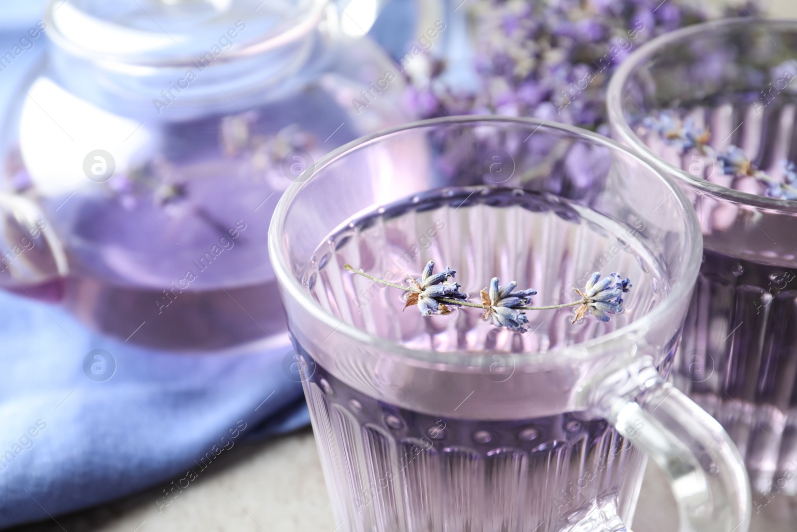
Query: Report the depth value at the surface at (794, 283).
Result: The camera is 29.1 centimeters from the surface at (794, 283).
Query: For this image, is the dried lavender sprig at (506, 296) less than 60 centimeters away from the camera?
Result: Yes.
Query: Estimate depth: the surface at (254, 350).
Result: 38.3 centimeters.
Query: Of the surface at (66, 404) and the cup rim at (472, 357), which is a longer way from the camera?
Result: The surface at (66, 404), it's more distant.
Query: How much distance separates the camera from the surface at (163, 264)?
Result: Roughly 38.2 centimeters.
